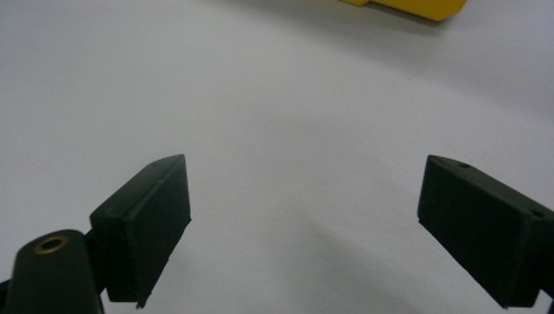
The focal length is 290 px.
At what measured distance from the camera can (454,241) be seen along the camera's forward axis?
0.265 ft

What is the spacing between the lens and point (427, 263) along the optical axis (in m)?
0.130

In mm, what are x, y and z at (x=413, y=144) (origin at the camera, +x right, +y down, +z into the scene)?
(82, -7, 169)

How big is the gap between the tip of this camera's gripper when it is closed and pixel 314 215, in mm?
40

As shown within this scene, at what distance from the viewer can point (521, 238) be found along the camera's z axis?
61mm

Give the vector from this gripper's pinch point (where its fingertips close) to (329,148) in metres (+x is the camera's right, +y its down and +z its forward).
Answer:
(0.022, -0.011, 0.055)

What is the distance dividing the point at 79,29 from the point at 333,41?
0.210 metres

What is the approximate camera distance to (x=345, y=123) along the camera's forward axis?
17.8cm

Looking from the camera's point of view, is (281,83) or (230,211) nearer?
(230,211)

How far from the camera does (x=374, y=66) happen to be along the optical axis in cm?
21.0

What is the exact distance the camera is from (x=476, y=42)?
227 millimetres

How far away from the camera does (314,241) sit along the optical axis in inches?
5.34

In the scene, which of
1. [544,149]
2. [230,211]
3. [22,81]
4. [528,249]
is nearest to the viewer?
[528,249]

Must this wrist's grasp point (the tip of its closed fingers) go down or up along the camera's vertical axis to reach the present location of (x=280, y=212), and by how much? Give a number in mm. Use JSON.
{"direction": "down", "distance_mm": 22}

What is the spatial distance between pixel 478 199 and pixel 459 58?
7.47 inches

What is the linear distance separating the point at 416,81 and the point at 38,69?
0.892 feet

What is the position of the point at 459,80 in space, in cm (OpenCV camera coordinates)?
(13.1, -5.4, 20.2)

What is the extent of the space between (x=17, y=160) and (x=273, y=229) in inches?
5.97

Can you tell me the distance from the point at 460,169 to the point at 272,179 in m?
0.092

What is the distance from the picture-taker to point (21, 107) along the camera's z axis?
184 millimetres

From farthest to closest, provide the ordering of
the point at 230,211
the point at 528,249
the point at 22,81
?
the point at 22,81 → the point at 230,211 → the point at 528,249

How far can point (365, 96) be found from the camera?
0.191 m

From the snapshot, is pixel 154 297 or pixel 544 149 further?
pixel 544 149

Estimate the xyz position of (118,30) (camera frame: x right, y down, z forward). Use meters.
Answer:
(-0.131, -0.104, 0.234)

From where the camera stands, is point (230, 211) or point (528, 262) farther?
point (230, 211)

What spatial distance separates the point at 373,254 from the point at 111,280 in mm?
108

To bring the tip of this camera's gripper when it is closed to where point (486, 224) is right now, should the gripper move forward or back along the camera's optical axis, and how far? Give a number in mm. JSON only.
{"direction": "back", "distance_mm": 43}
